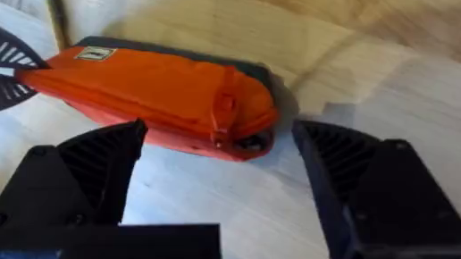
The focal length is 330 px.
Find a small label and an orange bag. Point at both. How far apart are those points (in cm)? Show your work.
Small label: at (92, 53), depth ≈ 29.4 cm
Orange bag: at (204, 105), depth ≈ 22.3 cm
Offset across the image ≈ 11.3 cm
Depth offset = 29.4 − 22.3 = 7.1 cm
Distance = √(offset across the image² + depth offset²) = √(11.3² + 7.1²) = 13.3 cm
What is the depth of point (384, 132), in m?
0.249
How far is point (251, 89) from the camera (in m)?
0.237
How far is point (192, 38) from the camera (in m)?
0.305
